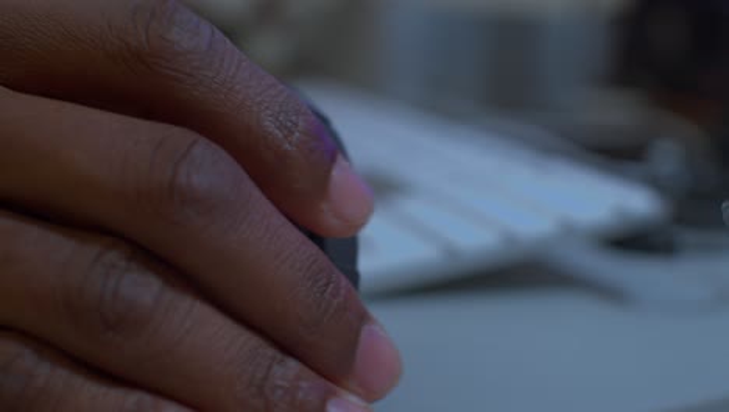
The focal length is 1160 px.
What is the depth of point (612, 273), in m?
0.352
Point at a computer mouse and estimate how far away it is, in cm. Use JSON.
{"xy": [337, 245], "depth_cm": 23.2}
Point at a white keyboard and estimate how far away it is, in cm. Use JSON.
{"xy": [468, 194], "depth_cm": 37.6}
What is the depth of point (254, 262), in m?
0.203
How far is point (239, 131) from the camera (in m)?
0.210
